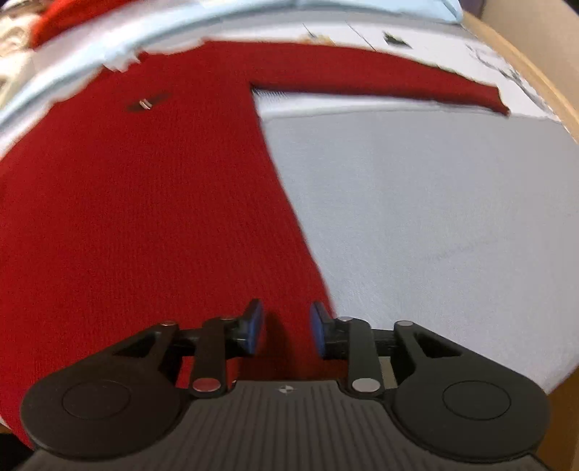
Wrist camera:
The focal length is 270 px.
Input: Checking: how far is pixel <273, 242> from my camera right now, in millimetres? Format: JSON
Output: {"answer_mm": 208}
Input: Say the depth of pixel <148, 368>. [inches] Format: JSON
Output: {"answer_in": 2}
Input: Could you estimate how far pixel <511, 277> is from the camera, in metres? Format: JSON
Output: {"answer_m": 0.19}
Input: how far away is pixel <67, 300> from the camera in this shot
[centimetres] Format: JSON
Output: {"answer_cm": 18}
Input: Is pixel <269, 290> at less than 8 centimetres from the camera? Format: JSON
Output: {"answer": false}
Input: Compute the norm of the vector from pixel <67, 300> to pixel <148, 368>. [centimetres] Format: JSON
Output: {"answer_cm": 20}
